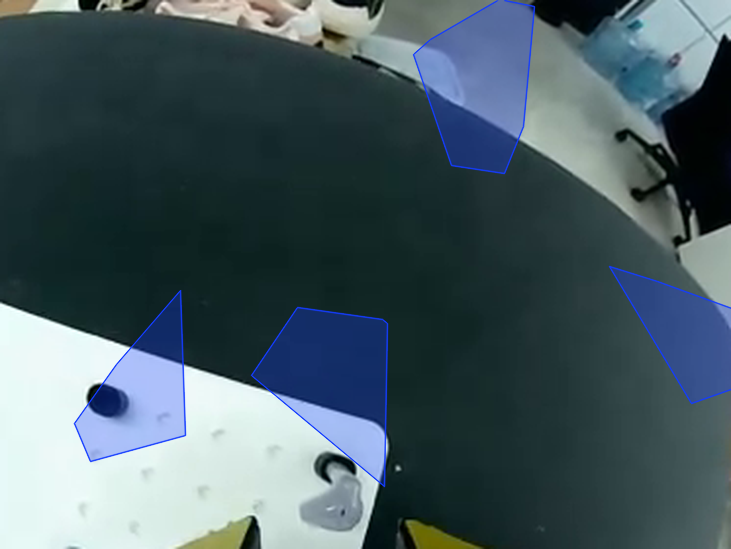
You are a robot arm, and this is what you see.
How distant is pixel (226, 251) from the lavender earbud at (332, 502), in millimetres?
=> approx 101mm
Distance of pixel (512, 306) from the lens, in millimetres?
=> I'd say 192mm.
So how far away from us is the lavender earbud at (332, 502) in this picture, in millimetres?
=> 99mm.
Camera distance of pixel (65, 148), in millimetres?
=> Depth: 148mm.
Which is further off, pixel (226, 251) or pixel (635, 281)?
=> It's pixel (635, 281).
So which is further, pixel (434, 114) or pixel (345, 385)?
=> It would be pixel (434, 114).
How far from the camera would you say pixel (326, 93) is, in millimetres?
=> 202mm.
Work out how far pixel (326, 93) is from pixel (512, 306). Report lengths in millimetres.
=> Somewhere around 142mm.
